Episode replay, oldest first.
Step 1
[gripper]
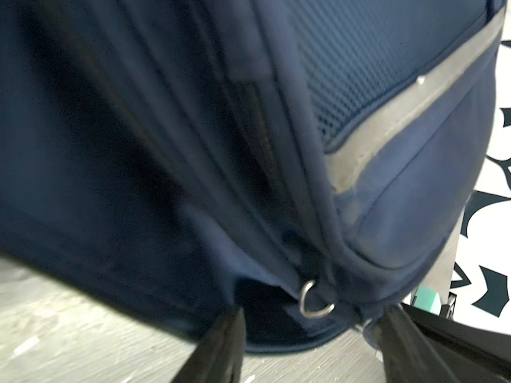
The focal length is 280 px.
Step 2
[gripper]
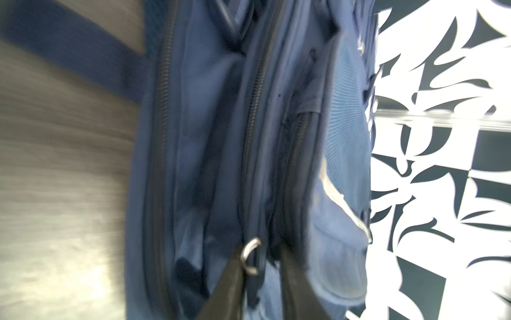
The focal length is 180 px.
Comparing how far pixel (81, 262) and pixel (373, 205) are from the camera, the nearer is pixel (81, 262).
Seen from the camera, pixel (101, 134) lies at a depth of 10.3 centimeters.
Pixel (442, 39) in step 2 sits 37.3 centimeters from the camera.
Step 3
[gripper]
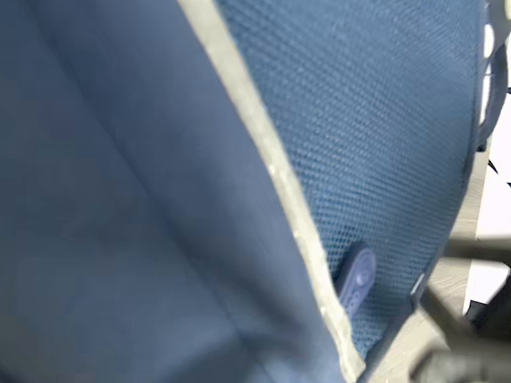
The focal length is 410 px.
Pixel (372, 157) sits 10.4 centimeters from the camera.
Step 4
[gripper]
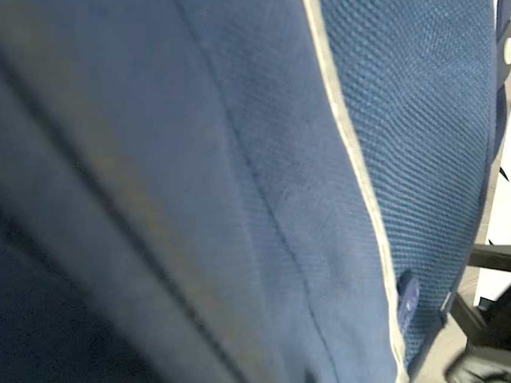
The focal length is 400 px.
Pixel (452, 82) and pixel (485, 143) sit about 4.6 centimeters from each other.
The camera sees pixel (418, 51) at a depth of 9.6 centimeters.
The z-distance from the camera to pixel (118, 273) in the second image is 12.1 centimeters.
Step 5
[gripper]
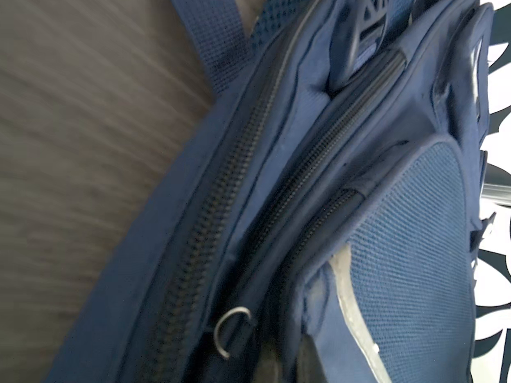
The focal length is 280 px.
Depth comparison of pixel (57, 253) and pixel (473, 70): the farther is pixel (473, 70).
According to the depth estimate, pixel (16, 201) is 8.5 centimeters from the camera.
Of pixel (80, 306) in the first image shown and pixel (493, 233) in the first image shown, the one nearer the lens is pixel (80, 306) in the first image shown.
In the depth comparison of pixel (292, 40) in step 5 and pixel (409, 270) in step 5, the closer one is pixel (292, 40) in step 5.
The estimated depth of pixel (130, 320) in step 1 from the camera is 14.7 centimeters.
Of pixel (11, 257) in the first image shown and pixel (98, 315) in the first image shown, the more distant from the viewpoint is pixel (98, 315) in the first image shown.
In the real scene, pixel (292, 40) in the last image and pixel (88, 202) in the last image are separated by 8.2 centimeters, point to point.
